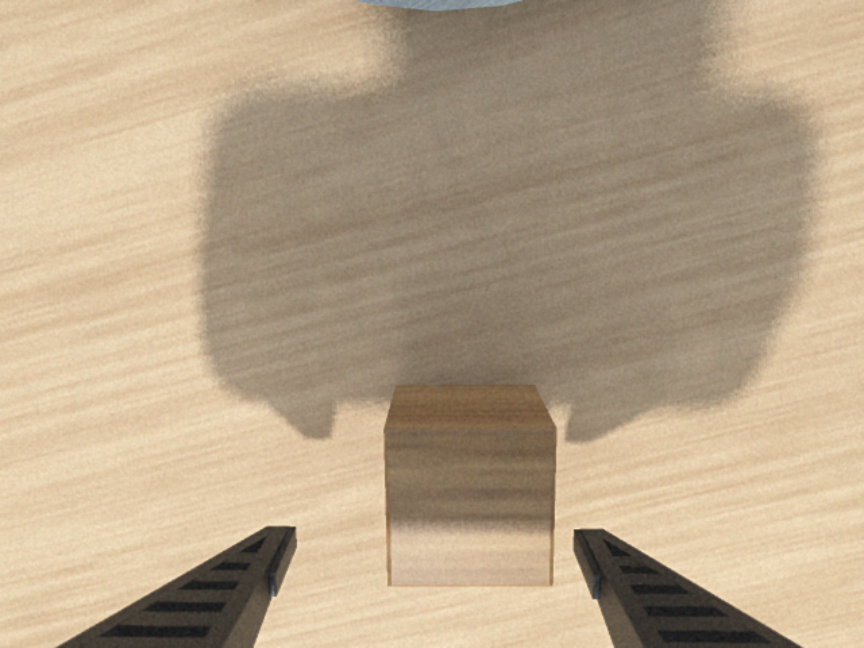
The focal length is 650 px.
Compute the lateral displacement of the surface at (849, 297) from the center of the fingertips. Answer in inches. Just about 4.1 in to the right.
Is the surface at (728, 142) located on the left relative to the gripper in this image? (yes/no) no
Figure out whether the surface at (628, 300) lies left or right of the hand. Right!
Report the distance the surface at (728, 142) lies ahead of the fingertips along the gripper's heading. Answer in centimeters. 3.1 cm from the fingertips.
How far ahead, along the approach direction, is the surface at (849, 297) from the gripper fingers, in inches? 1.2 in in the pointing direction.
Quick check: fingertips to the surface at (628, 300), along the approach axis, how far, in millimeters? The surface at (628, 300) is 31 mm ahead.
